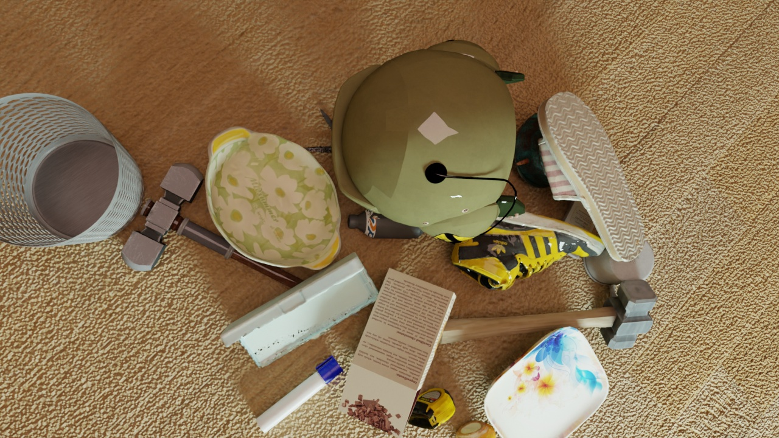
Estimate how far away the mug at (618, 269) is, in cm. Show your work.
Opposite edges: (586, 273), (654, 256)
Actual span parallel to the image plane ~ 10.9 cm
Apparent span = sqrt((654 - 586)**2 + (273 - 256)**2) = 70 px
Focal length ~ 560 px
Depth = focal length * actual span / apparent span = 560 * 10.9 / 70 = 87.2 cm
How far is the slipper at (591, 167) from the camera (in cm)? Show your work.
Opposite edges: (551, 96), (625, 262)
Actual span parallel to the image plane ~ 26.1 cm
Apparent span = sqrt((625 - 551)**2 + (262 - 96)**2) = 182 px
Depth = focal length * actual span / apparent span = 560 * 26.1 / 182 = 80.3 cm
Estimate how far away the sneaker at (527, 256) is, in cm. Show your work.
Opposite edges: (451, 259), (604, 248)
Actual span parallel to the image plane ~ 22.7 cm
Apparent span = sqrt((604 - 451)**2 + (259 - 248)**2) = 153 px
Depth = focal length * actual span / apparent span = 560 * 22.7 / 153 = 83.1 cm
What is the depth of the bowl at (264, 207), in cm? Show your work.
Opposite edges: (273, 134), (273, 266)
Actual span parallel to the image plane ~ 17.5 cm
Apparent span = 266 - 134 = 132 px
Depth = focal length * actual span / apparent span = 560 * 17.5 / 132 = 74.2 cm
